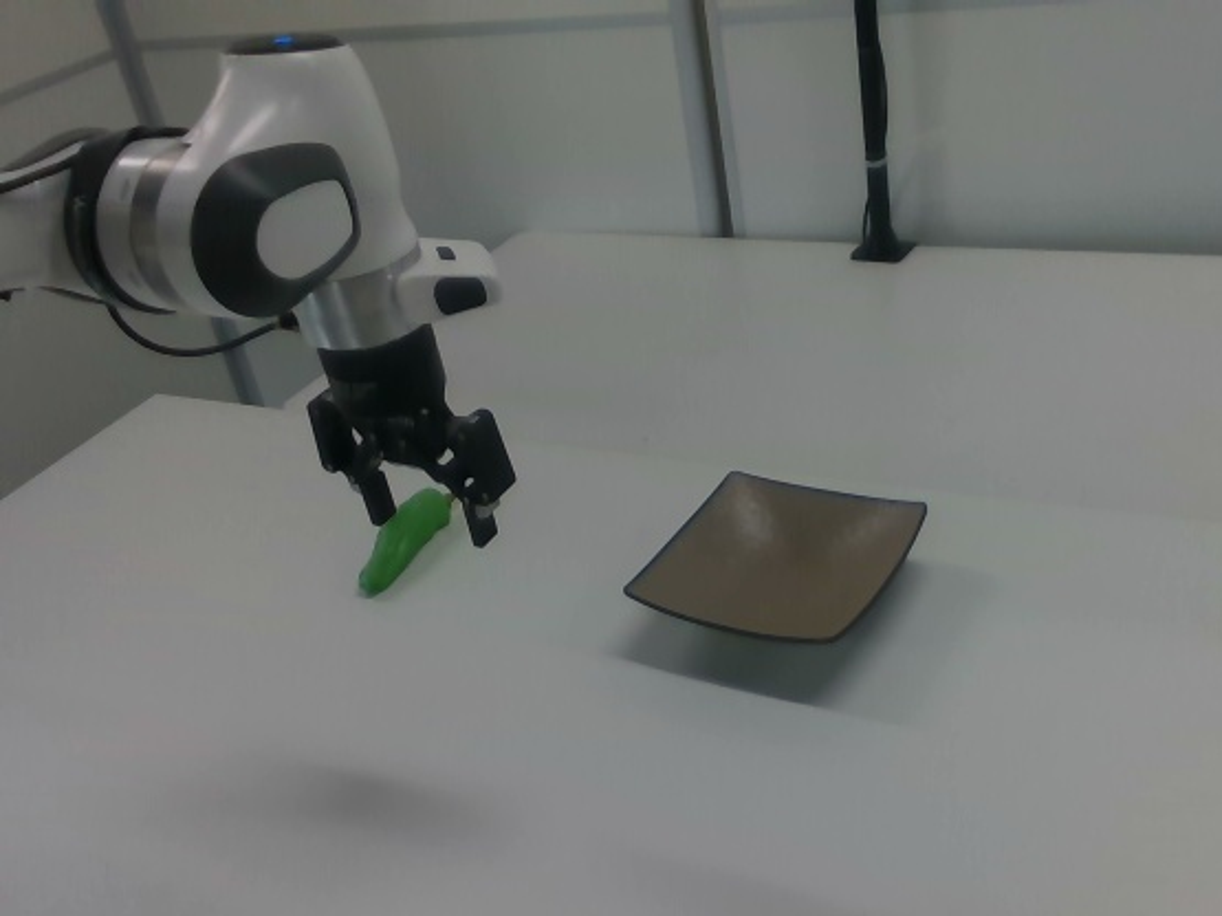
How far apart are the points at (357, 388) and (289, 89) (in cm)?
19.5
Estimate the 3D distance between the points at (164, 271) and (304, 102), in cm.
12.4
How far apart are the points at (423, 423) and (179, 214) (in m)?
0.23
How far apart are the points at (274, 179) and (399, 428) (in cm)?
22.3
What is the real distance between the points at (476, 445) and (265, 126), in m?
0.24
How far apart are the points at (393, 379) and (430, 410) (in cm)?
3.6
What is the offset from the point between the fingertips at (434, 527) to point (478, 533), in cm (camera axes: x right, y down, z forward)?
3.8, 0.5, -3.4
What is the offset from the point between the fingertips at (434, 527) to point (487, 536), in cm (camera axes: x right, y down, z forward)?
4.4, 0.6, -3.4
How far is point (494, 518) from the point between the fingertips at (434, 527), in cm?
5.9
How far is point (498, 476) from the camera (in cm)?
91.1
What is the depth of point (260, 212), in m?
0.71
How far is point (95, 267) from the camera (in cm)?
74.5
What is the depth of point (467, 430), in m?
0.88
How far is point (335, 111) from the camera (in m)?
0.76
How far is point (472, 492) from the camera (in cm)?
91.2
